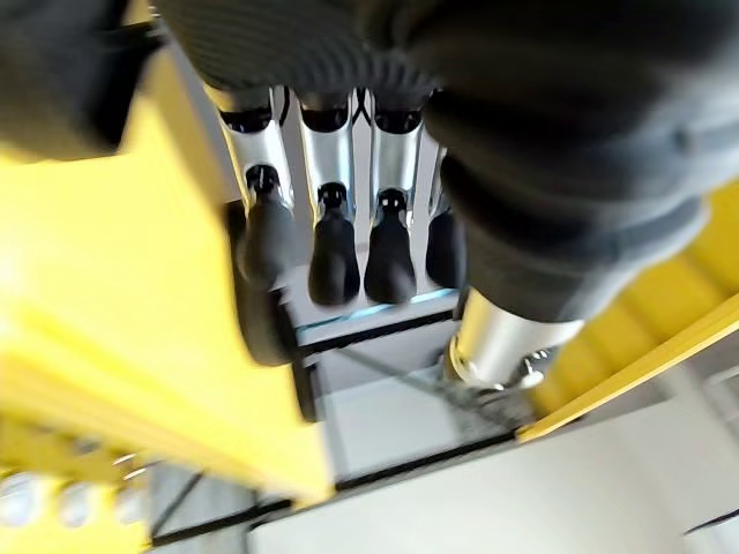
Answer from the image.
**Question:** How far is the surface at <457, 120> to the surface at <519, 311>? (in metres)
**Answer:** about 0.054 metres

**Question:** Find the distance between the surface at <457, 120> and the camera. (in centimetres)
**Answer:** about 6.3 centimetres

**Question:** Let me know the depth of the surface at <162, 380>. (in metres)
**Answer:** about 0.231 metres

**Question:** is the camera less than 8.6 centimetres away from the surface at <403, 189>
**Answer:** no

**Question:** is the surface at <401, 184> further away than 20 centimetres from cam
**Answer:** no

